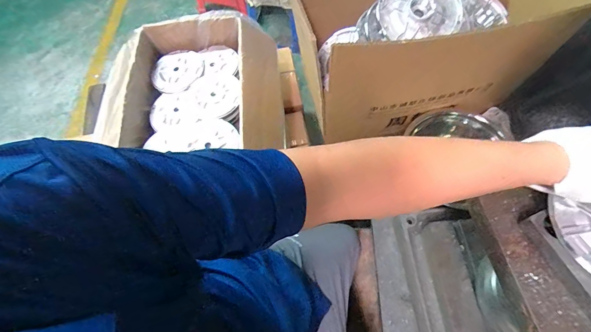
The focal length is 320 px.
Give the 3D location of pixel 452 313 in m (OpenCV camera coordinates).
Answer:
(0.263, 0.247, 0.543)

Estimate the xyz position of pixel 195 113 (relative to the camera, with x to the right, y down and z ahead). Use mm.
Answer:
(-237, -124, 774)

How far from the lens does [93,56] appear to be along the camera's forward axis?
189.2cm

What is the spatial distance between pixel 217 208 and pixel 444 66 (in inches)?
20.59

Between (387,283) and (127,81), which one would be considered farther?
(127,81)

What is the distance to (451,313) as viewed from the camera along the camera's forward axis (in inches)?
21.44

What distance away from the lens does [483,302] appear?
534mm

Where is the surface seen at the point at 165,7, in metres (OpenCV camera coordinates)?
(-0.810, -0.989, 2.032)

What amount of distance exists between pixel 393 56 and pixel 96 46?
1.953m

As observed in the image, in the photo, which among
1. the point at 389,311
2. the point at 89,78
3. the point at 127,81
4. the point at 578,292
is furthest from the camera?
the point at 89,78

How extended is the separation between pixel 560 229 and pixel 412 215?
0.309m

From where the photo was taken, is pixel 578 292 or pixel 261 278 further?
pixel 261 278

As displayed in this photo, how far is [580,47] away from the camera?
25.35 inches

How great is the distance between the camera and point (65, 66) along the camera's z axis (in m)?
1.802

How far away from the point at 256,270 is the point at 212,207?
0.325 metres

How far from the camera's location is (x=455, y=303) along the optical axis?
0.547m

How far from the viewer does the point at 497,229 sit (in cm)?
36.0

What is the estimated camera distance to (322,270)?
653 mm

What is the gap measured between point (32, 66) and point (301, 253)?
2005mm

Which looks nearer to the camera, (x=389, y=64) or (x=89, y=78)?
(x=389, y=64)

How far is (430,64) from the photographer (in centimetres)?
58.8

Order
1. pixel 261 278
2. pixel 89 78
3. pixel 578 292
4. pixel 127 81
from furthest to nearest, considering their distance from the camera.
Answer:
pixel 89 78, pixel 127 81, pixel 261 278, pixel 578 292

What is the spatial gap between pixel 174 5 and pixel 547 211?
2221 mm
